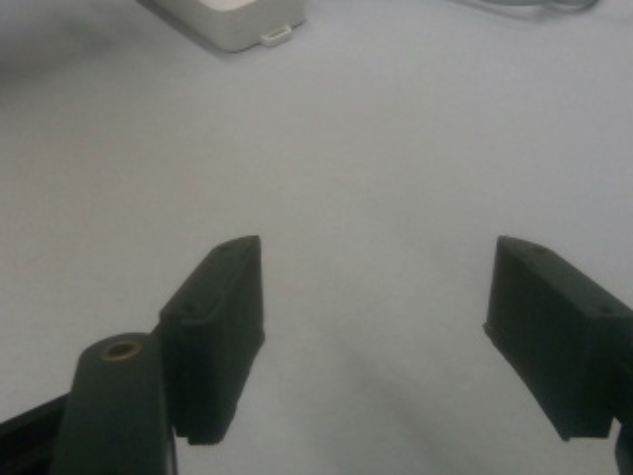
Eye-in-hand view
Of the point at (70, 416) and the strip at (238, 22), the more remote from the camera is the strip at (238, 22).
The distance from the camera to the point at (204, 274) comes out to 82 mm.
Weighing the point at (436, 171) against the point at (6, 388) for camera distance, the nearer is the point at (6, 388).
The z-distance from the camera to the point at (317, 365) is 161 mm.
